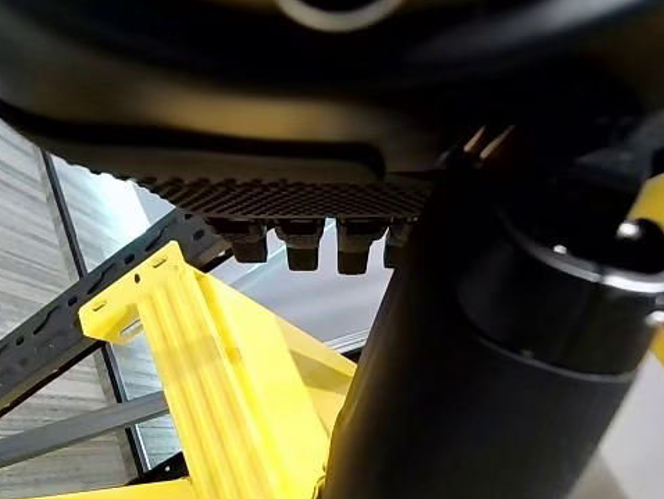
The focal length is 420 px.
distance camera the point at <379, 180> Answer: Measured from the camera, the point at <379, 180> is 6.3 cm away.
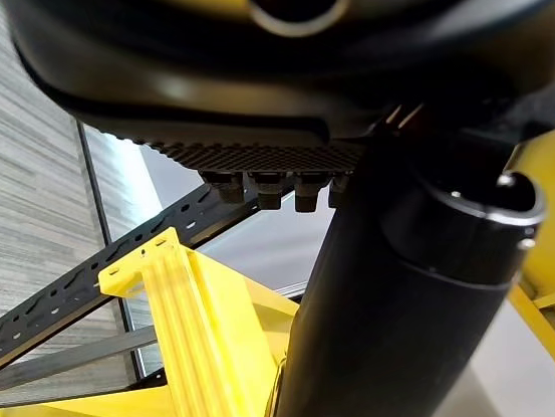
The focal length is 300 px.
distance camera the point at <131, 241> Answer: Measured from the camera, the point at <131, 241> is 32.4 cm away.
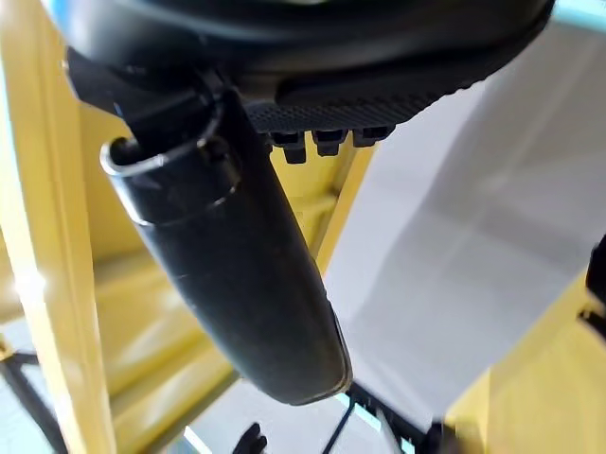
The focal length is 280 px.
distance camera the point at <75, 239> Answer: Measured from the camera, the point at <75, 239> is 16.4 cm away.
